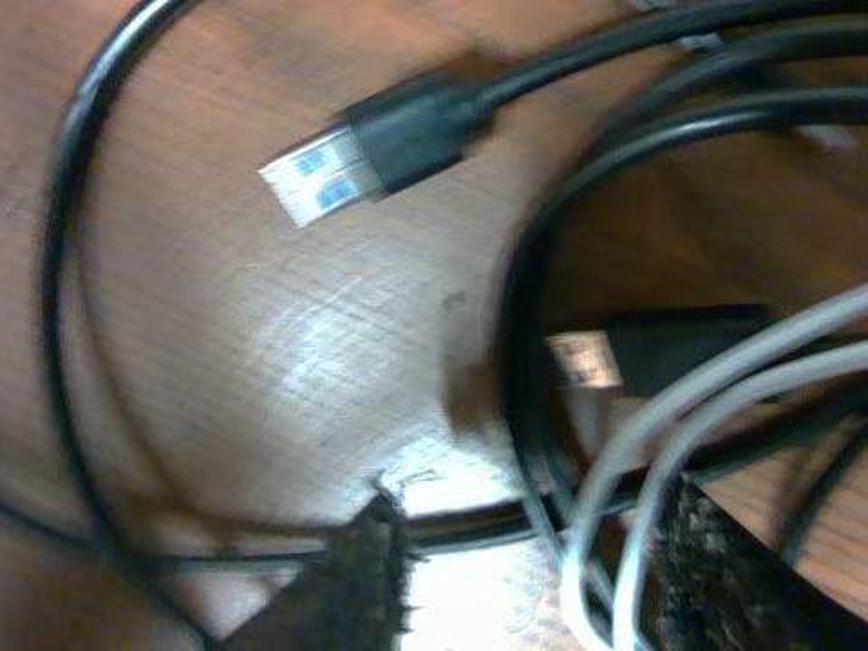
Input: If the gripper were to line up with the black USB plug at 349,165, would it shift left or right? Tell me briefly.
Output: The black USB plug at 349,165 is positioned to the gripper's left.
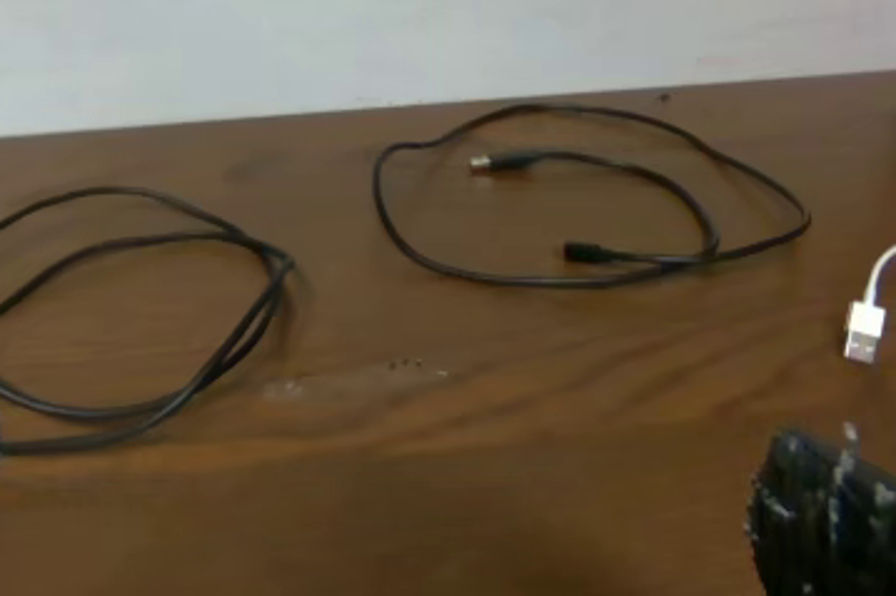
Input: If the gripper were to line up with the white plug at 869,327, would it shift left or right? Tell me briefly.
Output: The white plug at 869,327 is positioned to the gripper's right.
